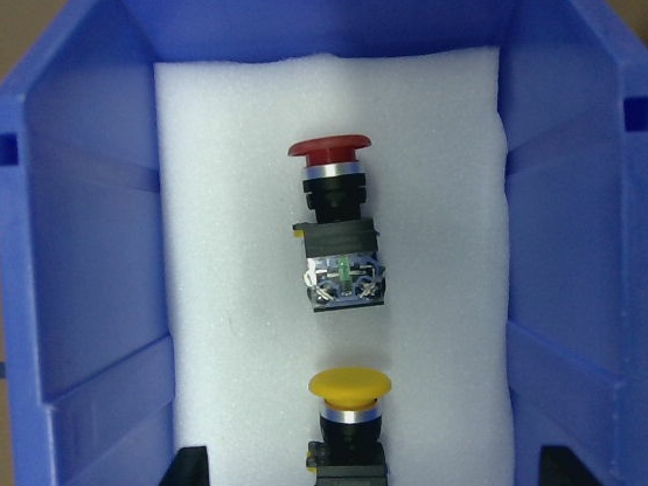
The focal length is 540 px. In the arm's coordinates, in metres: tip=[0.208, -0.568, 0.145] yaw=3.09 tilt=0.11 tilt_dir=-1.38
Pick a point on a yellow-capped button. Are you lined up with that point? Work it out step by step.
Yellow-capped button: pixel (346, 388)
Going straight down, the gripper lands at: (370, 385)
Offset right in the image ≈ -0.012 m
Offset up in the image ≈ -0.002 m
Image right, in the arm's axes = (cos(yaw), sin(yaw)) = (cos(3.09), sin(3.09)) = (-0.999, 0.052)
Image up, in the arm's axes = (-sin(yaw), cos(yaw)) = (-0.052, -0.999)
Move = offset right * image right + offset up * image up = -0.012 * (-0.999, 0.052) + (-0.002) * (-0.052, -0.999) = (0.012, 0.001) m
Goal = tip + move = (0.208, -0.568) + (0.012, 0.001) = (0.220, -0.567) m
Length of the move = sqrt(0.012^2 + 0.001^2) = 0.012 m
Lined up (within 0.02 m)? 0.012 < 0.02, so yes
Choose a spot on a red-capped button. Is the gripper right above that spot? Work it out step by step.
Red-capped button: pixel (325, 150)
Going straight down, the gripper lands at: (370, 385)
Offset right in the image ≈ -0.019 m
Offset up in the image ≈ 0.106 m
Image right, in the arm's axes = (cos(yaw), sin(yaw)) = (cos(3.09), sin(3.09)) = (-0.999, 0.052)
Image up, in the arm's axes = (-sin(yaw), cos(yaw)) = (-0.052, -0.999)
Move = offset right * image right + offset up * image up = -0.019 * (-0.999, 0.052) + 0.106 * (-0.052, -0.999) = (0.013, -0.107) m
Goal = tip + move = (0.208, -0.568) + (0.013, -0.107) = (0.221, -0.675) m
Length of the move = sqrt(0.013^2 + (-0.107)^2) = 0.108 m
Lined up (within 0.02 m)? 0.108 >= 0.02, so no
